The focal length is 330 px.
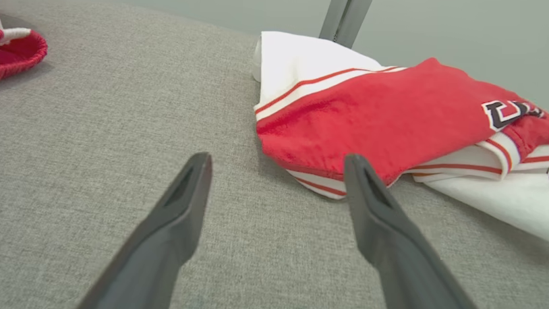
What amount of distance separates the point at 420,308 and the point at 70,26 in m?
0.348

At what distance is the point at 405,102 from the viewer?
0.210 m

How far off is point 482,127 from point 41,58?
11.74 inches

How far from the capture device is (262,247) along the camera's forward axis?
17.6cm

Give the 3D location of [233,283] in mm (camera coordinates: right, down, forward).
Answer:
(-19, 62, 160)

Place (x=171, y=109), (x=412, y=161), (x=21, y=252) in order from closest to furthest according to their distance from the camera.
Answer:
(x=21, y=252)
(x=412, y=161)
(x=171, y=109)

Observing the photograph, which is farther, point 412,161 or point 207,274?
point 412,161

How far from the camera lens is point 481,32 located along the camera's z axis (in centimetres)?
67.8

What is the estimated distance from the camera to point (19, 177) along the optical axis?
6.69 inches

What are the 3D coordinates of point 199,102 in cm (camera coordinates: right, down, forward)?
(-5.6, -4.0, 24.9)

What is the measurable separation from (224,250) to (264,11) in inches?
23.08

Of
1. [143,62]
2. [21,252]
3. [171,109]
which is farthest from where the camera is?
[143,62]

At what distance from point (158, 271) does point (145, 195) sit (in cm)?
12.0

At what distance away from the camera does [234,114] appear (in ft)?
0.812

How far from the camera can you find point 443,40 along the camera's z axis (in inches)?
27.16

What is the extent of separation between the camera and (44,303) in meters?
0.134

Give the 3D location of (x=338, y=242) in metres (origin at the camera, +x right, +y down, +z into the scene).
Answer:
(0.037, 0.050, 0.189)

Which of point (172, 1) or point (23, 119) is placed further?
point (172, 1)

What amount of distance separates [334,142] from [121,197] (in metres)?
0.124

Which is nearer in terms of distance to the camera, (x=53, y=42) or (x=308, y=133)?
(x=308, y=133)

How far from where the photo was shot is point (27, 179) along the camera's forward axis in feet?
0.557

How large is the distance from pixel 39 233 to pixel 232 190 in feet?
0.323

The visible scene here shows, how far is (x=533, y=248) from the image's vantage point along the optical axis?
222 millimetres
